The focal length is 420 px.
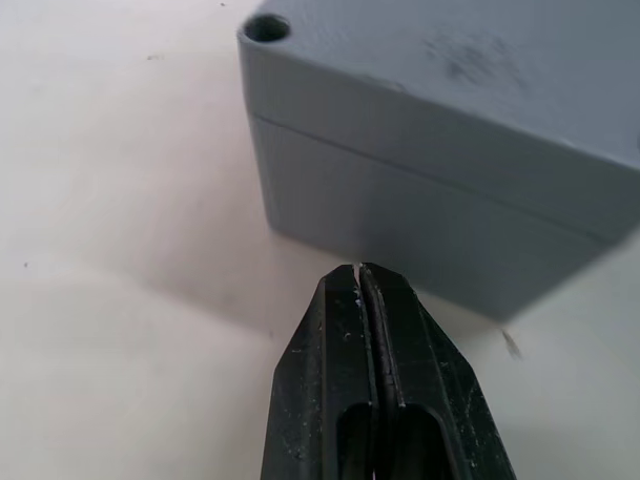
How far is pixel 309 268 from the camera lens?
0.104 meters

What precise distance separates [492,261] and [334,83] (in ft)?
0.150

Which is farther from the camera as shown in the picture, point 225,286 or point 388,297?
point 225,286

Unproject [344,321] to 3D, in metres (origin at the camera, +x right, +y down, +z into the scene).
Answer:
(0.004, 0.014, 0.070)

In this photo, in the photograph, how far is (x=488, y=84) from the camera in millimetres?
62

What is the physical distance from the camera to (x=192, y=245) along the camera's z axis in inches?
4.15

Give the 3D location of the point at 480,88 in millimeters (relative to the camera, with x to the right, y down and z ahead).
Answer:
(24, -22, 61)

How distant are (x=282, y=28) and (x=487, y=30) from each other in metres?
0.034

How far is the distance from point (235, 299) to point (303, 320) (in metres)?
0.030

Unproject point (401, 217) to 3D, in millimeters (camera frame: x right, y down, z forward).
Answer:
(16, -4, 80)

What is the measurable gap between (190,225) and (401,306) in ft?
0.201

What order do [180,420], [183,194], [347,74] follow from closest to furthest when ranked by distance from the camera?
[347,74]
[180,420]
[183,194]

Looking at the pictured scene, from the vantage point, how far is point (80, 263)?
0.102m

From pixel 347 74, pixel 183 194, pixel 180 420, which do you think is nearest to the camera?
pixel 347 74

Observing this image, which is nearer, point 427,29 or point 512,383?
point 427,29

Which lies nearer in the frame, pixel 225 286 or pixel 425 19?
pixel 425 19

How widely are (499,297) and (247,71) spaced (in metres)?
0.070

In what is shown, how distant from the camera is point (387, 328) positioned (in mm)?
68

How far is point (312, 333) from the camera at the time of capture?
69mm

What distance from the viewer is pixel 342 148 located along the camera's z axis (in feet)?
0.237

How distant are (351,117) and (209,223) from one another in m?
0.056

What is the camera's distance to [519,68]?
64 millimetres

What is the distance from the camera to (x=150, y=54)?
0.458 feet
